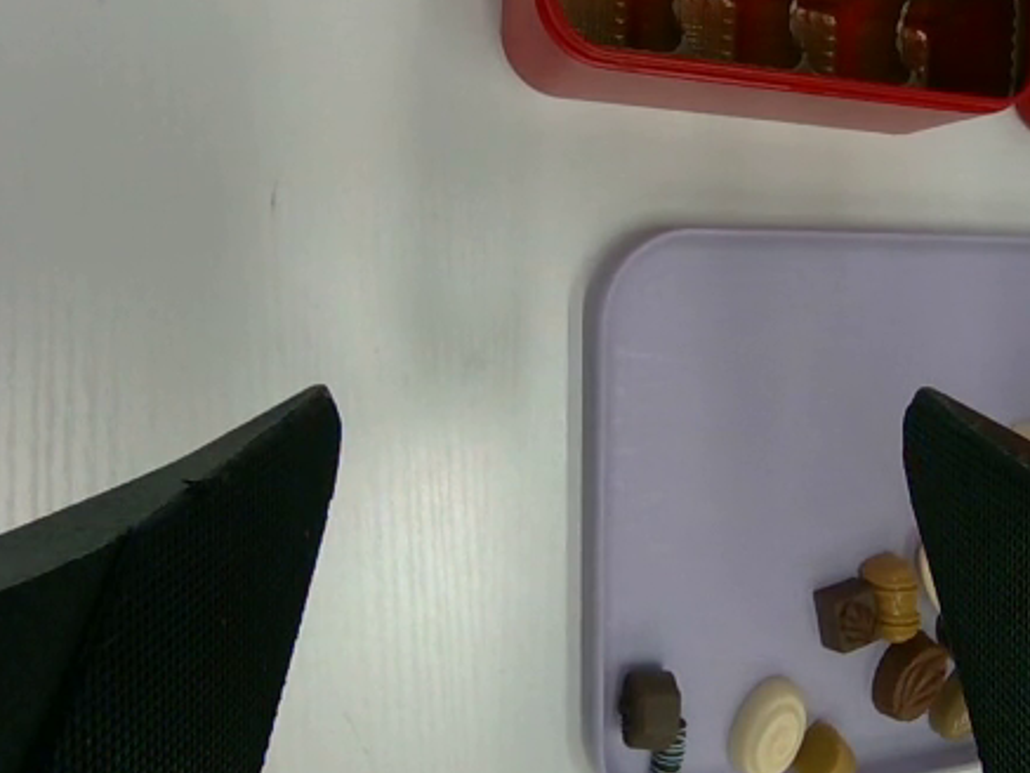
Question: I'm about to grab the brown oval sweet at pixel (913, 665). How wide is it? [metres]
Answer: 0.025 m

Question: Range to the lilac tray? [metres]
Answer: 0.354 m

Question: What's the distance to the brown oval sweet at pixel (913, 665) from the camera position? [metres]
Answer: 0.365 m

